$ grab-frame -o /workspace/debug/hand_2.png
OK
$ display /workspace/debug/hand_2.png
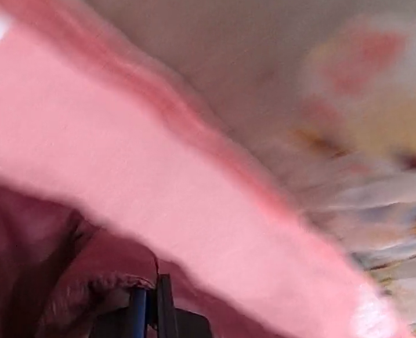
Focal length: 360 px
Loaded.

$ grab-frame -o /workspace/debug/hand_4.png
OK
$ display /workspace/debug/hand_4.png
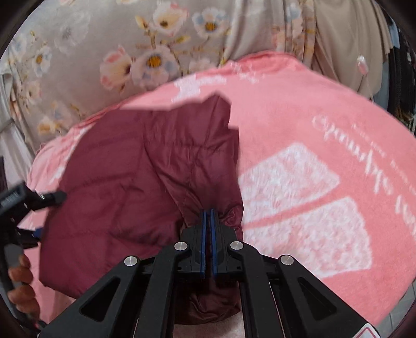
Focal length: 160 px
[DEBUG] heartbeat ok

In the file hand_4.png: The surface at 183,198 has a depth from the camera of 14.0 centimetres.
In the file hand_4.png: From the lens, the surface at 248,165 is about 20.1 centimetres away.
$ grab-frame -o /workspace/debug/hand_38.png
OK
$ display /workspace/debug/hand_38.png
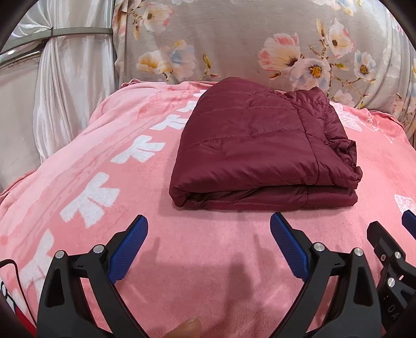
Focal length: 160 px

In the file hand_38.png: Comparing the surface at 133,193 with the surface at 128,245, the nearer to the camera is the surface at 128,245.
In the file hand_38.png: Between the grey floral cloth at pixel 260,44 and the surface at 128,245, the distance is 68.1 centimetres.
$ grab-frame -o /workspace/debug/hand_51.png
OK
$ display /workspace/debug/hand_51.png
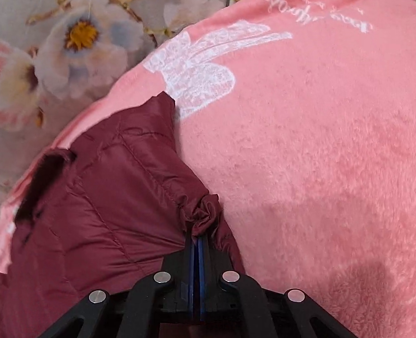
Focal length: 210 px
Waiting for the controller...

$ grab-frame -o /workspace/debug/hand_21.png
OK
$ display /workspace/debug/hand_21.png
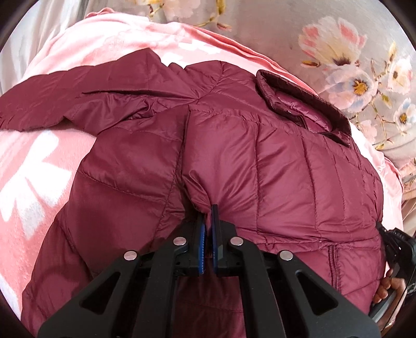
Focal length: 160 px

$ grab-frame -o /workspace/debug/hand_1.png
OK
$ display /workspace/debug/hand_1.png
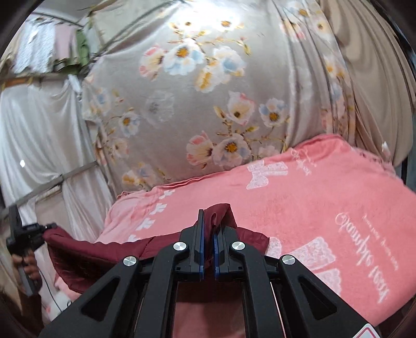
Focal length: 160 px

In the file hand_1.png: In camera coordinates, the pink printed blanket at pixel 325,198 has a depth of 41.6 centimetres.
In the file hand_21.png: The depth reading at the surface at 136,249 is 7.9 centimetres.
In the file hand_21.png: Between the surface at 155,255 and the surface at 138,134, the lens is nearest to the surface at 155,255.
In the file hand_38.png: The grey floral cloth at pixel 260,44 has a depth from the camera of 44.7 centimetres.
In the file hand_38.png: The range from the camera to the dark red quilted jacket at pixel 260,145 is 15.2 centimetres.
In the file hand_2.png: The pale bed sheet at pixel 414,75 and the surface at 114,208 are 22.3 centimetres apart.
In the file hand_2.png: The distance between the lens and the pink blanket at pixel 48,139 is 20.8 centimetres.
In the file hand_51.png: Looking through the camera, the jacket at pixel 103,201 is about 13.6 centimetres away.
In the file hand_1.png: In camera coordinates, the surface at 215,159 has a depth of 92.1 centimetres.
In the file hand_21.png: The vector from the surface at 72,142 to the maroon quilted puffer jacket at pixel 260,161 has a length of 18.3 centimetres.
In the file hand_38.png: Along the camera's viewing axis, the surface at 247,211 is 17.2 centimetres out.
